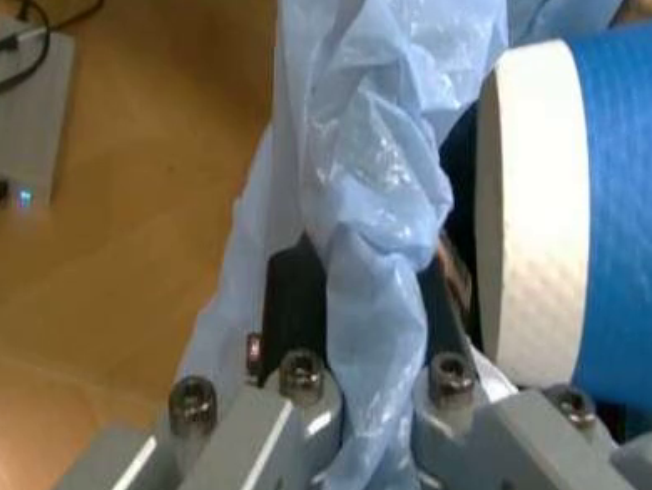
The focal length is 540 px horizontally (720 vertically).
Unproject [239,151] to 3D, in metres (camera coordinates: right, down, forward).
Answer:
(-0.179, -0.146, 1.136)

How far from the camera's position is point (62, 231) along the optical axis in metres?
0.904

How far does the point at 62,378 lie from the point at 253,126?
54.9 cm

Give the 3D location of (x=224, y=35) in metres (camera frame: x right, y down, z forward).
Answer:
(-0.230, -0.357, 1.236)

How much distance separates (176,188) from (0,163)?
0.300 metres

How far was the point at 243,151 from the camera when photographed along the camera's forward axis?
1.136 metres

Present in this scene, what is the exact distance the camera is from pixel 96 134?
995 millimetres

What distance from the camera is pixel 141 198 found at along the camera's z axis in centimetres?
99.5

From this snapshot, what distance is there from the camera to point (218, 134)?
1127mm

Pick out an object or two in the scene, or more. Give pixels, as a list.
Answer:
- crinkled light-blue bag [388, 117]

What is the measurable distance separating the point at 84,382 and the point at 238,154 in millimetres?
463

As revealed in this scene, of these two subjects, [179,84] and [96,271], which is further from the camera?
[179,84]

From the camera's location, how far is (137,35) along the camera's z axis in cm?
112.1

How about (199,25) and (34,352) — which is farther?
(199,25)

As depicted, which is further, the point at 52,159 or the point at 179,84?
the point at 179,84

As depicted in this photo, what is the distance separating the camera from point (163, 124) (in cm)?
107.4

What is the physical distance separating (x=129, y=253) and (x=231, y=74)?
1.355 ft

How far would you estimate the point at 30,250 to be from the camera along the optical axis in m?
0.870
